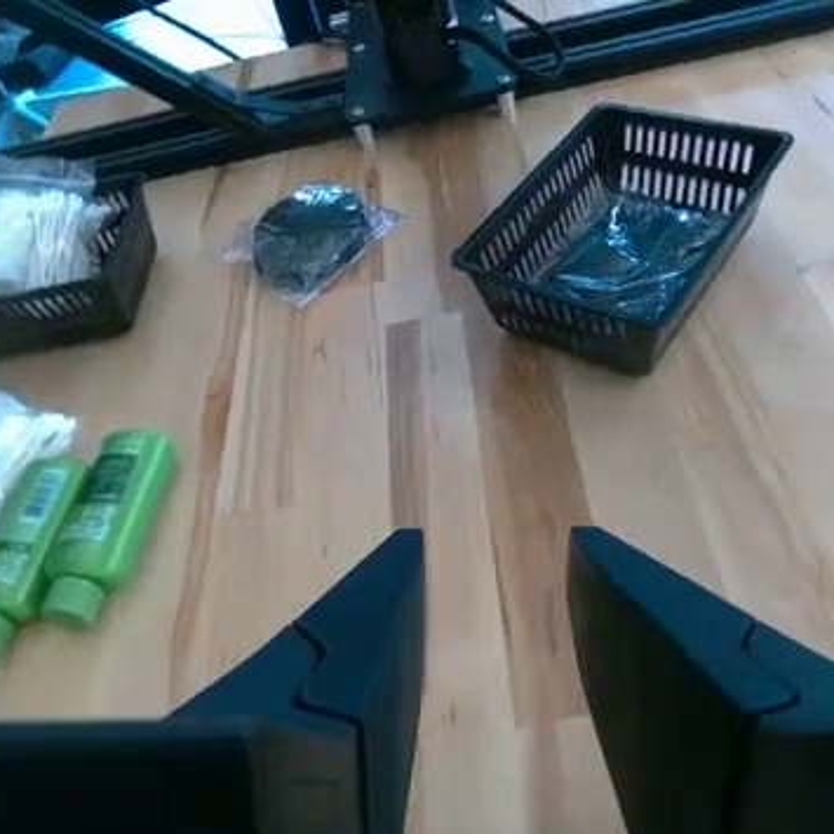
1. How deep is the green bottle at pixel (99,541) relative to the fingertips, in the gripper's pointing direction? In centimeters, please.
20.4 cm
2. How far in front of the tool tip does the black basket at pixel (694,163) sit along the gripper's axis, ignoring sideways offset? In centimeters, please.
34.7 cm
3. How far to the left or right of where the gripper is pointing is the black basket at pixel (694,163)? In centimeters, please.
right 13.1 cm
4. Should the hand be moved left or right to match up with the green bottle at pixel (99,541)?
left
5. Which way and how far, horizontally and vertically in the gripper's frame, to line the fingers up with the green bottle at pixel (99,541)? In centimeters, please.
left 16.2 cm and down 11.3 cm
